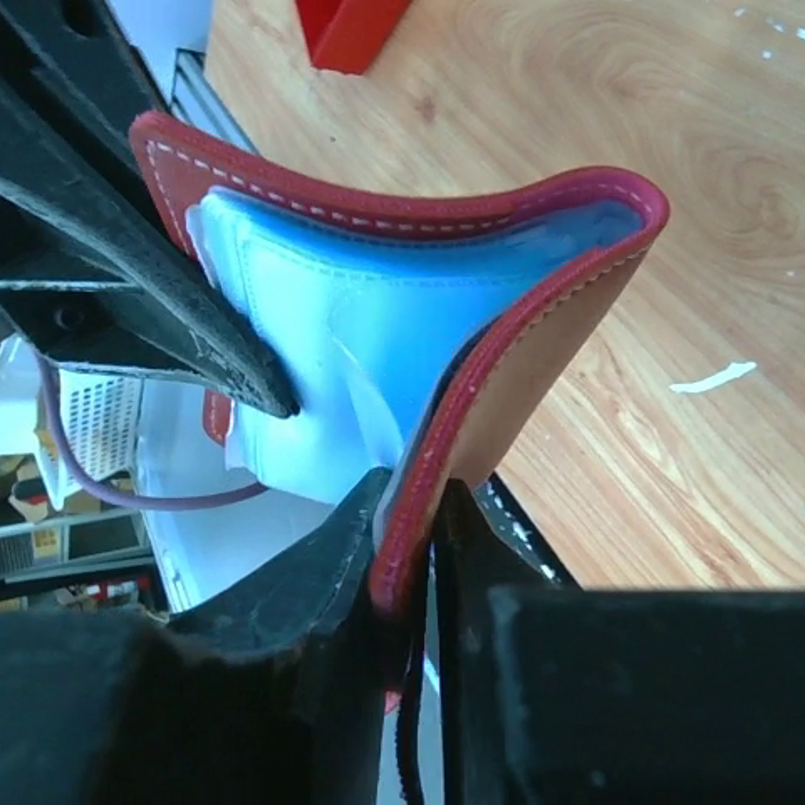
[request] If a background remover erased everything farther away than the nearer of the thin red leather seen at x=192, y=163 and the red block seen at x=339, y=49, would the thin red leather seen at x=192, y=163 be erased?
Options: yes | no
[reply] no
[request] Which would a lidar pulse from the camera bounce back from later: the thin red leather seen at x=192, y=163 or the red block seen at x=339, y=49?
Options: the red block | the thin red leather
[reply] the red block
